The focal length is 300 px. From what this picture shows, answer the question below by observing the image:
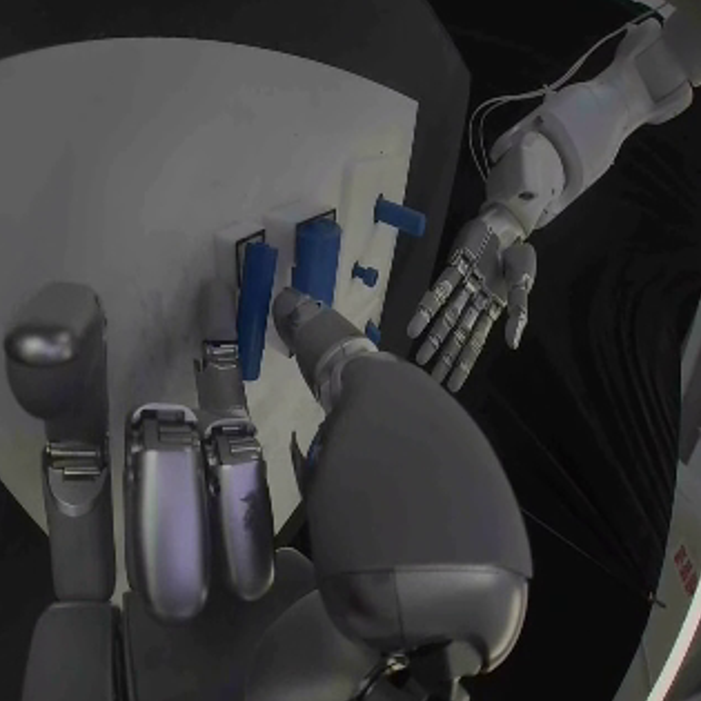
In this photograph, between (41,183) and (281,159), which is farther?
(281,159)

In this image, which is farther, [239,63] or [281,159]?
[281,159]

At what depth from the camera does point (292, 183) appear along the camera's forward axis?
18.0 centimetres

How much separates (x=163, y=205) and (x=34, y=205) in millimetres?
57

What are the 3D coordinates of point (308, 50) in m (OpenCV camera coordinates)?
(-0.017, -0.155, 0.158)

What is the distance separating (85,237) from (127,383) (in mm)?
61

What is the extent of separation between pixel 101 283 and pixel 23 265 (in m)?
0.034

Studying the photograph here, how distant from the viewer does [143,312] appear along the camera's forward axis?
11.5 cm

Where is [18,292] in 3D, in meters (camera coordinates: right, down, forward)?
(-0.114, -0.020, 0.060)

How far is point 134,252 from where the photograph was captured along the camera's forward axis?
103 millimetres

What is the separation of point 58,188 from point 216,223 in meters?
0.081

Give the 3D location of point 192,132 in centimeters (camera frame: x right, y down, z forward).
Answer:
(-6.7, -8.2, 11.0)

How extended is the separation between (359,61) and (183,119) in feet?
0.563

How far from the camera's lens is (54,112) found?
0.055 metres

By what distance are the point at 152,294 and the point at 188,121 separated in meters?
0.067

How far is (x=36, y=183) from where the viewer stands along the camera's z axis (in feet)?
0.188

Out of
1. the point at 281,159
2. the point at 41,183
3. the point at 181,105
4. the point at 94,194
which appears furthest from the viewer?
the point at 281,159

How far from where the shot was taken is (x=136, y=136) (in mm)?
88

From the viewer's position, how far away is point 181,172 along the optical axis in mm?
112

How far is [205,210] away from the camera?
0.131m

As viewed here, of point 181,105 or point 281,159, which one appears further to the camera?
point 281,159

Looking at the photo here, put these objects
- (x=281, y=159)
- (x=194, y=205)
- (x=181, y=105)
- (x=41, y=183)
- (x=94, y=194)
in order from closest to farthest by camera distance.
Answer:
(x=41, y=183)
(x=94, y=194)
(x=181, y=105)
(x=194, y=205)
(x=281, y=159)

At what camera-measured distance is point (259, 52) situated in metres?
0.125
